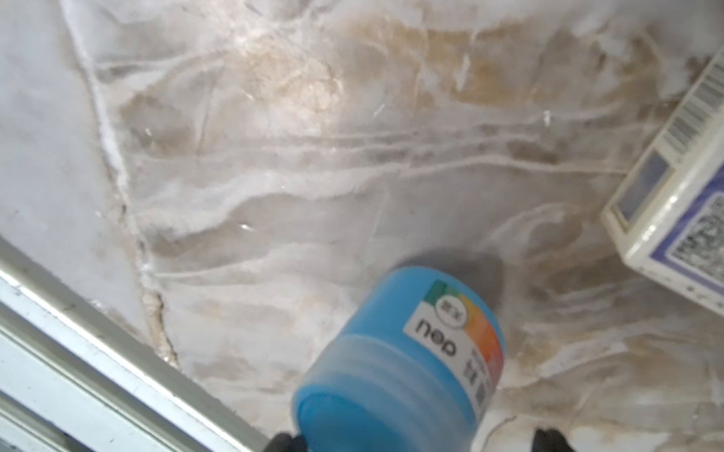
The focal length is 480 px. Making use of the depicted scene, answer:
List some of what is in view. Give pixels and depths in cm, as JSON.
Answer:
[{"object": "light blue paint can", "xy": [398, 388], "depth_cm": 9.3}]

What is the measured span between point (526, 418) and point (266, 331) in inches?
2.91

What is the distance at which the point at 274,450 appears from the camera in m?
0.09

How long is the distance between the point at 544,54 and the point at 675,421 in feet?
0.34

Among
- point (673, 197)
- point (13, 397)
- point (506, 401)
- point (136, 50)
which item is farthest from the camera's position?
point (13, 397)

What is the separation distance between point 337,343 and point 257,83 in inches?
2.06

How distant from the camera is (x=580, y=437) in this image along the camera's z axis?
13.2 cm

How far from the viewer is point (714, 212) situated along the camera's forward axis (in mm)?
76

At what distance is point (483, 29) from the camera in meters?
0.09

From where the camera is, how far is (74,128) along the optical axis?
0.11m

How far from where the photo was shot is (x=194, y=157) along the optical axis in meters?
0.11

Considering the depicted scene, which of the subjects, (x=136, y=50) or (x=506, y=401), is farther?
(x=506, y=401)

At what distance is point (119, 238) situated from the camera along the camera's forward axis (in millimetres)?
123

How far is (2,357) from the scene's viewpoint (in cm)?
15.0

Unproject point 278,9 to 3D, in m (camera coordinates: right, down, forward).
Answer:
(-0.015, -0.039, 0.091)

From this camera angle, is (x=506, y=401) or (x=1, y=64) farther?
(x=506, y=401)

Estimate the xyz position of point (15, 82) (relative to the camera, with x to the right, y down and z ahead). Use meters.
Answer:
(-0.071, -0.028, 0.108)

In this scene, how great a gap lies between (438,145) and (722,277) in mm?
58
